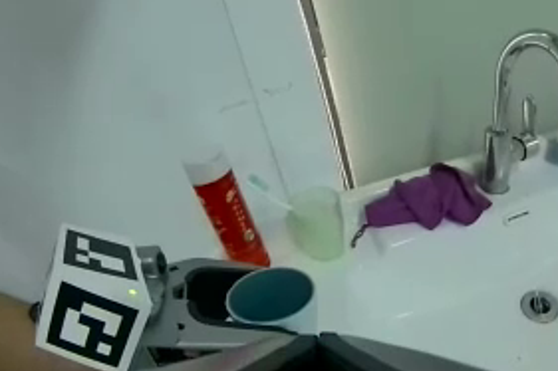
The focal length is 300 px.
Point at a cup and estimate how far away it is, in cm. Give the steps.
Position in the image: (271, 296)
Opposite edges: (227, 300), (314, 300)
Span in the image = 314 - 227 = 87 px
Real span ≈ 7.9 cm
Depth = focal length × real span / span in the image = 300 × 7.9 / 87 = 27.2 cm
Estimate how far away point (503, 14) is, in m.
0.509
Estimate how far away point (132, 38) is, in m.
0.367
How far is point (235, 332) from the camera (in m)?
0.199
